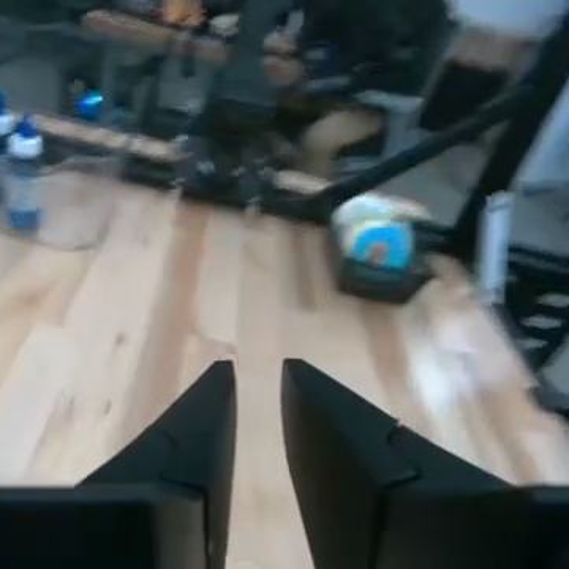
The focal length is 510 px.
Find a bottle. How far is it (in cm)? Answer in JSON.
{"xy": [26, 147], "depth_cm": 50.9}
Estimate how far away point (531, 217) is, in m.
3.82
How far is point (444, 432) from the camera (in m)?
0.44
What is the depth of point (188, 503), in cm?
4.2
